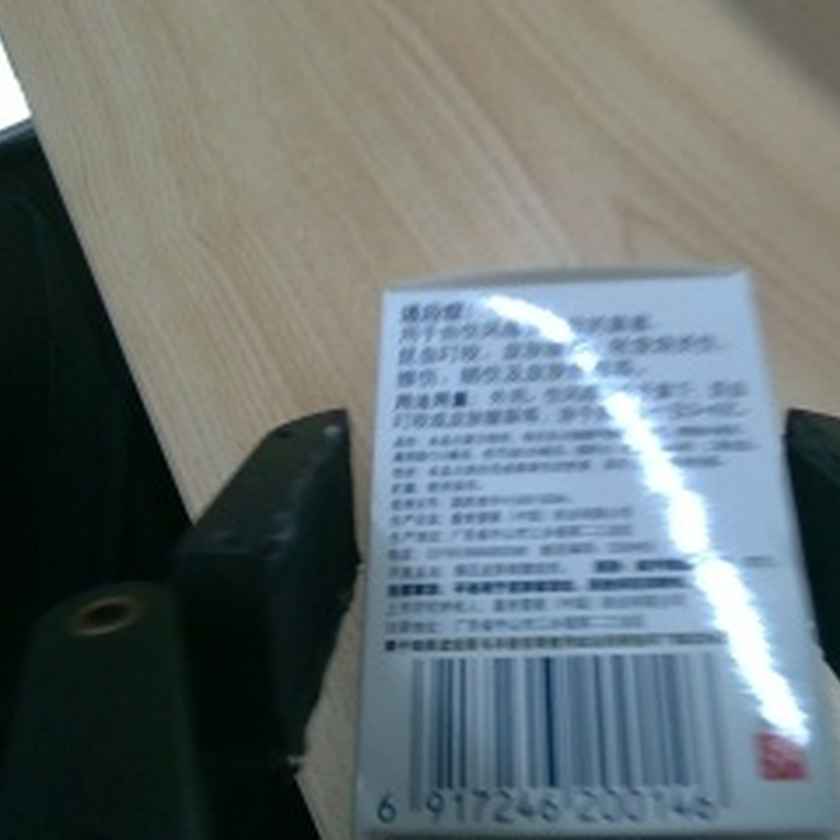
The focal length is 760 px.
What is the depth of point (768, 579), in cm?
7.8
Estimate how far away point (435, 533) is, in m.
0.082
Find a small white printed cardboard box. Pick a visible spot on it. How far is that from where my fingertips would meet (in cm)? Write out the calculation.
Where the fingertips would meet: pixel (559, 463), depth ≈ 11.2 cm
Small white printed cardboard box: pixel (596, 705), depth ≈ 7.4 cm
Forward = object depth - fingertip depth = 7.4 - 11.2 = -3.8 cm
Right of the fingertips ≈ 0.1 cm
Down from the fingertips ≈ 2.1 cm
Straight-line distance = √(forward² + right² + down²) = √((-3.8)² + 0.1² + 2.1²) = 4.3 cm
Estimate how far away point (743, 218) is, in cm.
15.1
